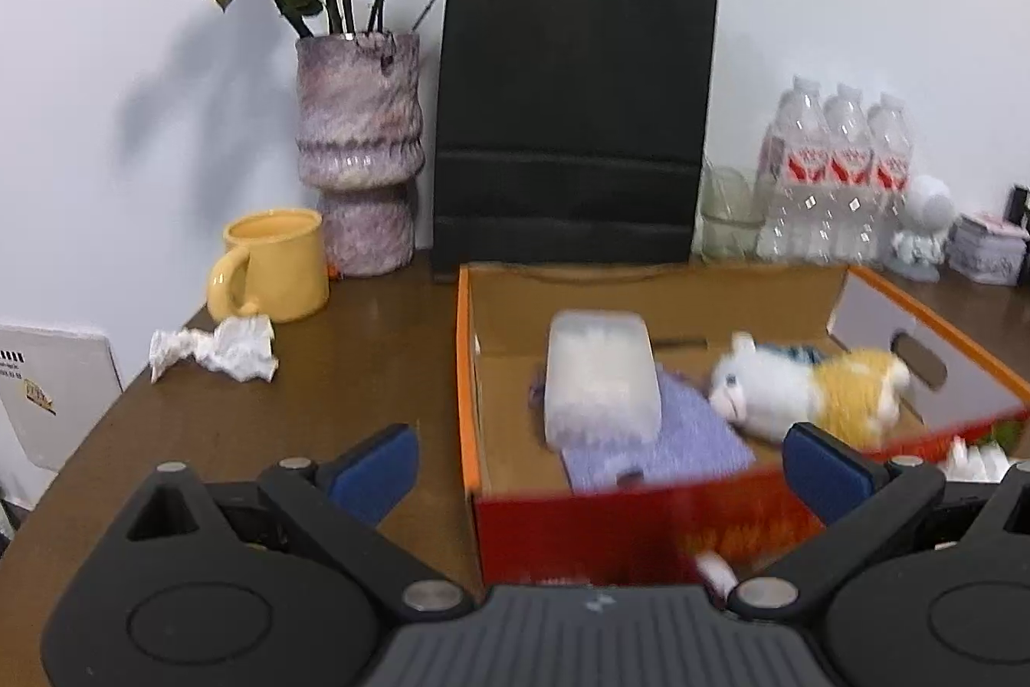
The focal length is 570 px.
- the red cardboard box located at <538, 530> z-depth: 20.6 centimetres.
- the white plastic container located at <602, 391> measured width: 6.4 centimetres.
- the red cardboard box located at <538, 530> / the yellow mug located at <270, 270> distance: 34.9 centimetres.
